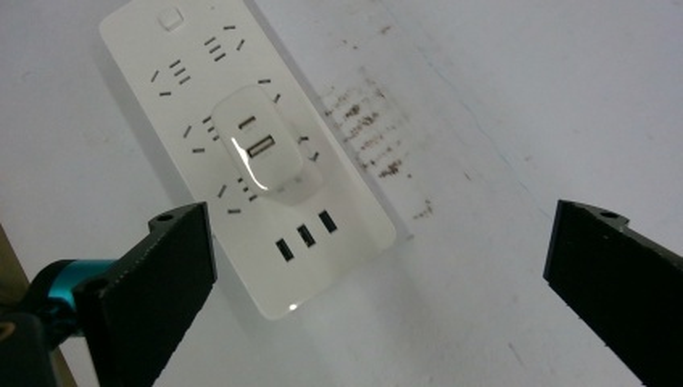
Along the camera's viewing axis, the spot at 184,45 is 21cm out.
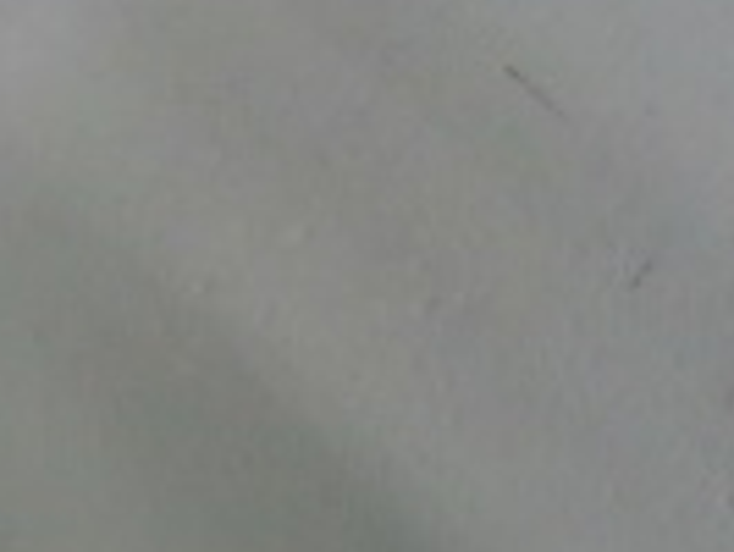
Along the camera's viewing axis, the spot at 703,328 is 22cm out.
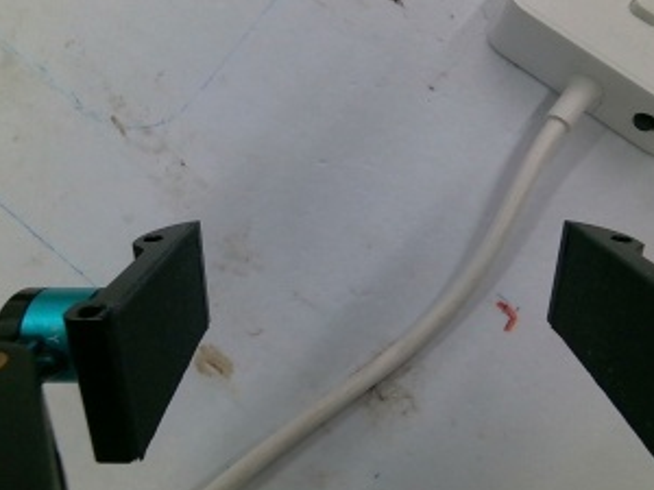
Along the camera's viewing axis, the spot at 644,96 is 15cm out.
